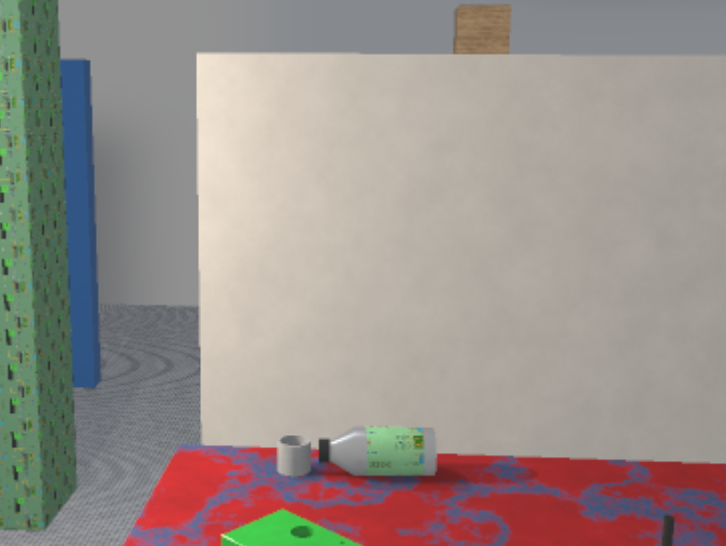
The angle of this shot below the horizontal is 11 deg.
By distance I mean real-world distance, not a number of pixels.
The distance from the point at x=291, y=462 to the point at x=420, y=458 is 6.2 inches.
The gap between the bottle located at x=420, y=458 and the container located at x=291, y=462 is 0.4 inches.
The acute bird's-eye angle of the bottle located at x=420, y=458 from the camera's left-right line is 4 deg.
